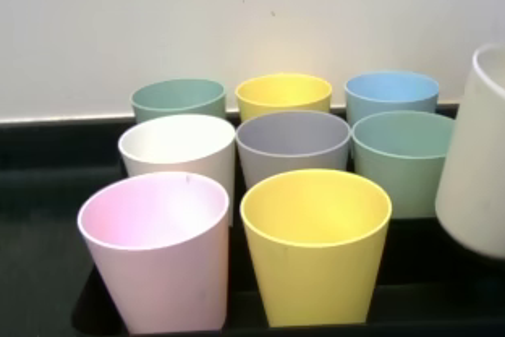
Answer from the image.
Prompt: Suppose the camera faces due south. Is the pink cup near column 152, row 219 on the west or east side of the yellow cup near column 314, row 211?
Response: east

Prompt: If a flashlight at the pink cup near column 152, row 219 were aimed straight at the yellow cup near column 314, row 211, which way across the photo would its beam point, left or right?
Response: right

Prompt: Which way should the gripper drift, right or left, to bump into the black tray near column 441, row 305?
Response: right

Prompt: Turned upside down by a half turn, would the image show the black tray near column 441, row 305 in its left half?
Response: yes

